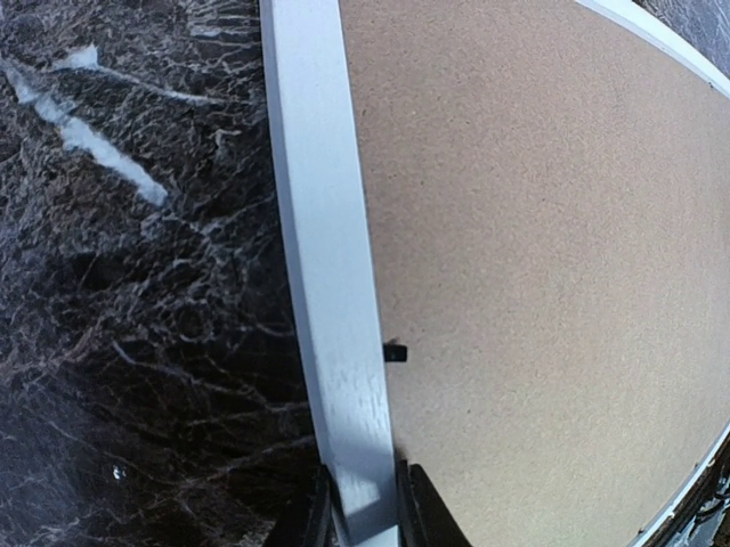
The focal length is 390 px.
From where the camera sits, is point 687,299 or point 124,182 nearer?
point 124,182

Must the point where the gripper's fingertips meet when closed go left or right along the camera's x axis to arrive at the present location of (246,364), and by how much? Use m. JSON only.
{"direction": "left", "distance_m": 0.028}

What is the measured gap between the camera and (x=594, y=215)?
0.383ft

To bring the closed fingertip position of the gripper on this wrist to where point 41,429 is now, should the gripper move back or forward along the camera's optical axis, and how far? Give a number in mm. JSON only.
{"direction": "back", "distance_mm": 24}

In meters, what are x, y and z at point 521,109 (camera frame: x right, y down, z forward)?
(0.050, -0.049, 0.102)

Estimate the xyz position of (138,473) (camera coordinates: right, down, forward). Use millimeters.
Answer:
(-54, 49, 78)

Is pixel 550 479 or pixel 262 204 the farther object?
pixel 550 479

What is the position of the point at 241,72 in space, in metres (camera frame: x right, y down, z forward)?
(-0.027, -0.047, 0.080)

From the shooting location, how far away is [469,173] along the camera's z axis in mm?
97

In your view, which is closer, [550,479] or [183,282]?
[183,282]

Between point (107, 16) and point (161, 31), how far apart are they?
1.5 centimetres

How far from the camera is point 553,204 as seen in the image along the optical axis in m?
0.109

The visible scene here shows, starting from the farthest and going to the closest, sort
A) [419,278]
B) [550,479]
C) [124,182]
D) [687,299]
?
[687,299] → [550,479] → [419,278] → [124,182]

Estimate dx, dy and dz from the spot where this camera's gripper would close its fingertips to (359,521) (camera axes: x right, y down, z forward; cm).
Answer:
(-0.1, 1.0, -0.4)

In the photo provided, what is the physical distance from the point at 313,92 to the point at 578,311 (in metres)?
0.106

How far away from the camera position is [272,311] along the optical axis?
0.088m

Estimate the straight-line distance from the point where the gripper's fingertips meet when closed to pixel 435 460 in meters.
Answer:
0.022

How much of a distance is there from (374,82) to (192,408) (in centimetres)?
8.9

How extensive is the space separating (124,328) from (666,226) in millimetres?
208

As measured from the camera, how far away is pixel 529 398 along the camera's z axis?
0.365ft

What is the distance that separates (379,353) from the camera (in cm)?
8.7

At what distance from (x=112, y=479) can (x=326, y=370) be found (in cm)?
6.3

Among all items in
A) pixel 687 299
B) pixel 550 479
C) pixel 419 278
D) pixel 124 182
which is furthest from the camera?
pixel 687 299

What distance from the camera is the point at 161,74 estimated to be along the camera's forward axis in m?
0.074

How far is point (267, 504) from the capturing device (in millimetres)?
91

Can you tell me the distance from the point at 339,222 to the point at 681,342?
19.9 centimetres

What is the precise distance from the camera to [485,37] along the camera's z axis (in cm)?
9.7
